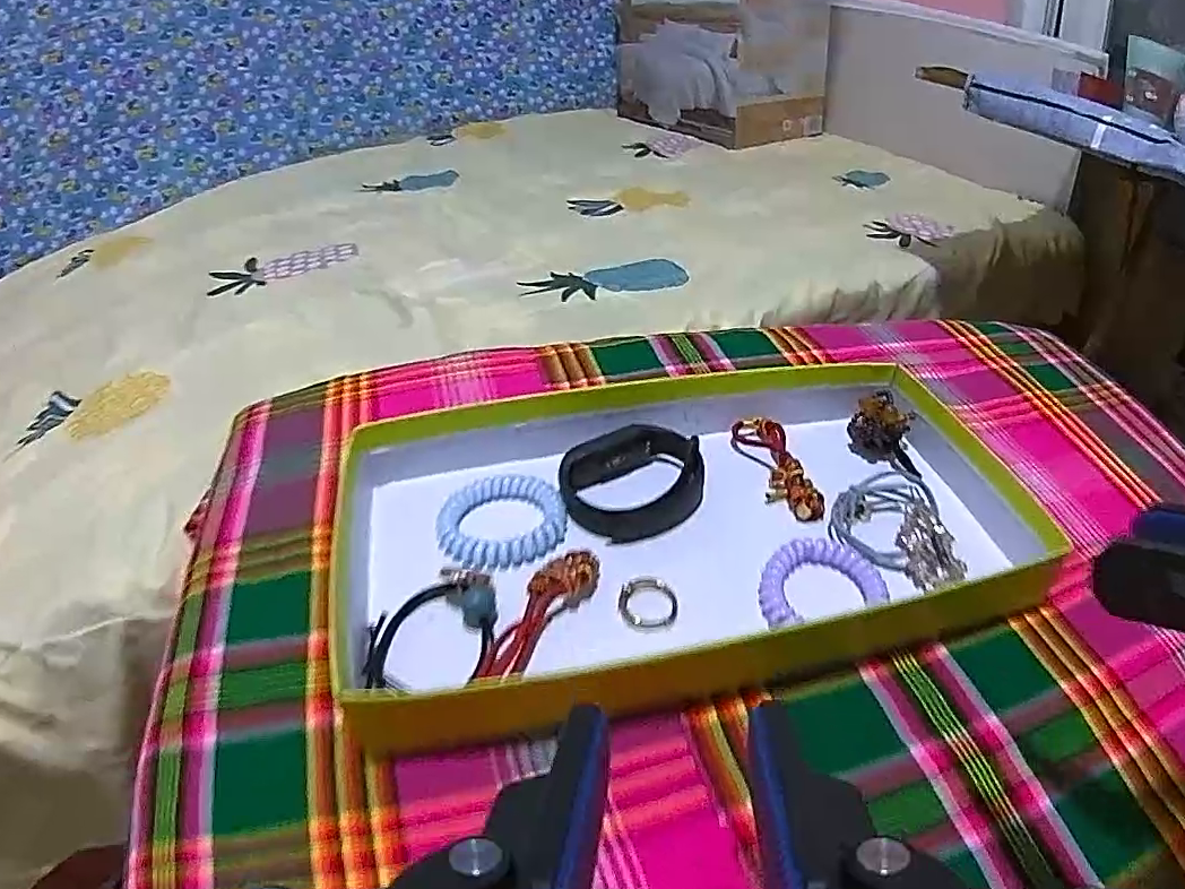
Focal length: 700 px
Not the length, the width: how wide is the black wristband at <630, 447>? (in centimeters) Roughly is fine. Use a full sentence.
Side to side, the width of the black wristband at <630, 447> is about 6 centimeters.
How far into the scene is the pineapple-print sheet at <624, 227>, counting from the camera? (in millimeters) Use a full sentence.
The estimated depth of the pineapple-print sheet at <624, 227> from the camera is 811 millimeters.
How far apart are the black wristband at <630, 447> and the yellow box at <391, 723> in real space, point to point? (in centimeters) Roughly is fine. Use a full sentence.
The 3D distance between the black wristband at <630, 447> and the yellow box at <391, 723> comes to 17 centimeters.
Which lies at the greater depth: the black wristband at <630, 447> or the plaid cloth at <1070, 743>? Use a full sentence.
In this photo, of the black wristband at <630, 447> and the plaid cloth at <1070, 743>, the more distant one is the black wristband.
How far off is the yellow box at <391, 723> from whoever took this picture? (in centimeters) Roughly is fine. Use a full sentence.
The yellow box at <391, 723> appears at a camera distance of 19 centimeters.
